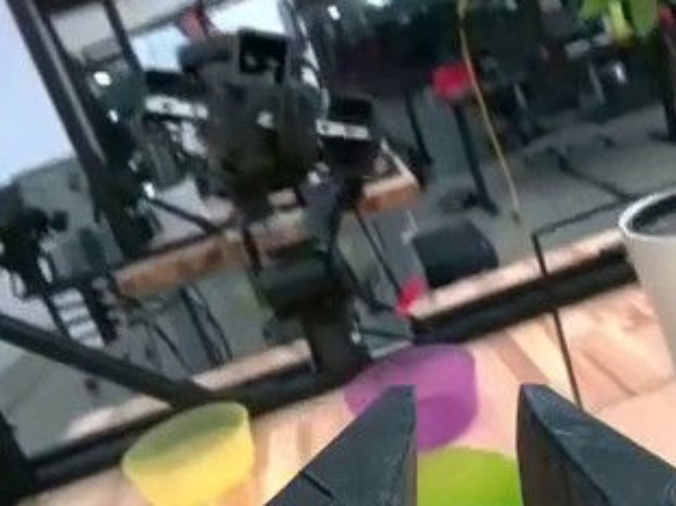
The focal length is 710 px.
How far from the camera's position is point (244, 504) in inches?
21.30

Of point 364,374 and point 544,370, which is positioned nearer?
point 544,370

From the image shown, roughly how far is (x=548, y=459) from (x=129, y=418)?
723mm

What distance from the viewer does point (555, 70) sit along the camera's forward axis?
370.7 cm

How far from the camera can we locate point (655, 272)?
485 millimetres

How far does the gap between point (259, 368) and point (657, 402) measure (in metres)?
0.455

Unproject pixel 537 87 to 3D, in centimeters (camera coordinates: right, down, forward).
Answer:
(105.8, -86.7, 370.2)

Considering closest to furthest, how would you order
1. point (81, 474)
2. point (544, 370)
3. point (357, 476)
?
point (357, 476), point (544, 370), point (81, 474)

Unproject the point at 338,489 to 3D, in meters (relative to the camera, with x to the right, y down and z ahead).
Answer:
(0.000, 0.024, 0.070)

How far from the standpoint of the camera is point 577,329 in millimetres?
623

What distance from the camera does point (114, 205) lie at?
84.36 inches

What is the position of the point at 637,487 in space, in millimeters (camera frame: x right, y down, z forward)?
(31, 24, 68)

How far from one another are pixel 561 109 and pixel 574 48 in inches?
12.49

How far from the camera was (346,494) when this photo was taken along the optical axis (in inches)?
2.72

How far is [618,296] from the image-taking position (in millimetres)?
658

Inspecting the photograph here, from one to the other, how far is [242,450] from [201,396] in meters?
0.133

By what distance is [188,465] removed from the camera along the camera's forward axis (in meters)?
0.580

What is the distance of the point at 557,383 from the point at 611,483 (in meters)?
0.501

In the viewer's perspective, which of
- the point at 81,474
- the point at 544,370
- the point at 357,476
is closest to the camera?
the point at 357,476

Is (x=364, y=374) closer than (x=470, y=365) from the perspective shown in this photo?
No

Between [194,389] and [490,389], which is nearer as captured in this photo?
[490,389]

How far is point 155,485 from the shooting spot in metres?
0.573

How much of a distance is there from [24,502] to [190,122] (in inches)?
15.83
